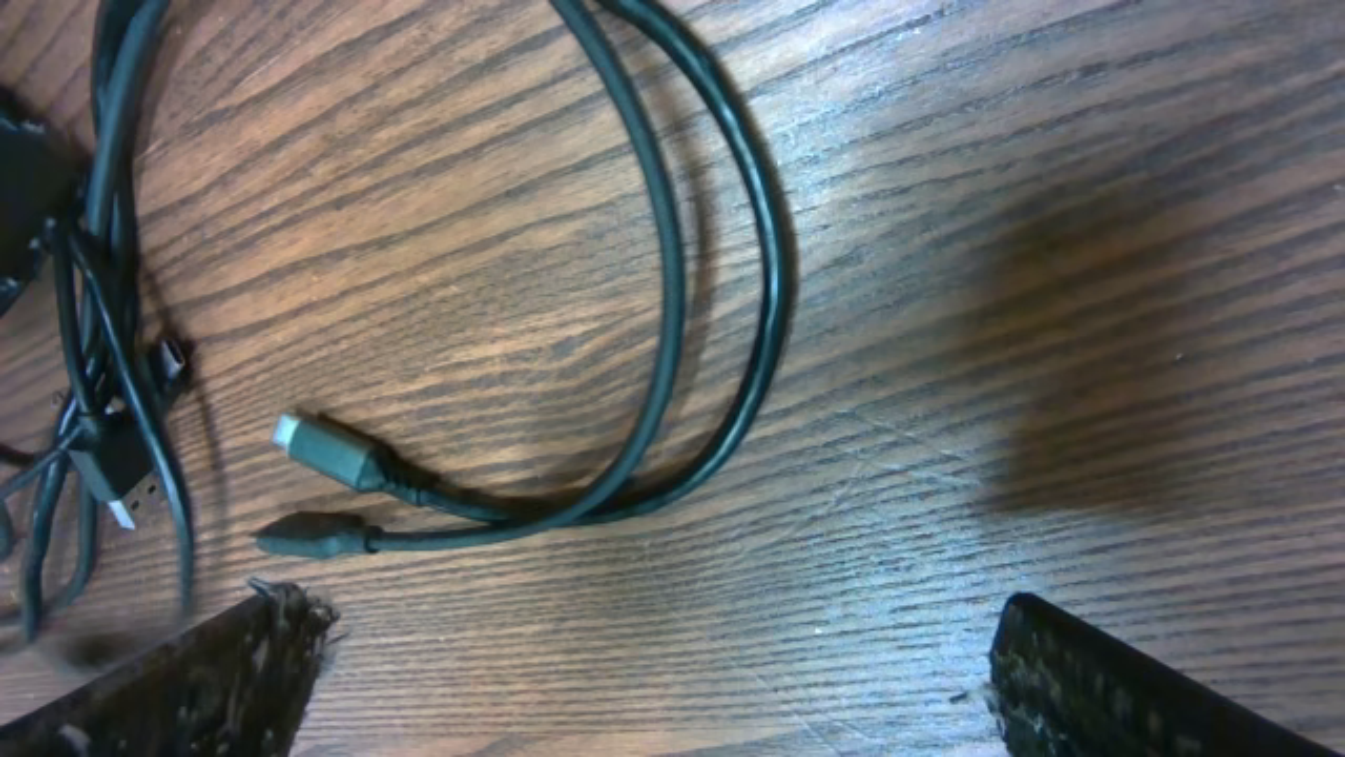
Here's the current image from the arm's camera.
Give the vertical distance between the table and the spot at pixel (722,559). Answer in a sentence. Its height is 0 inches.
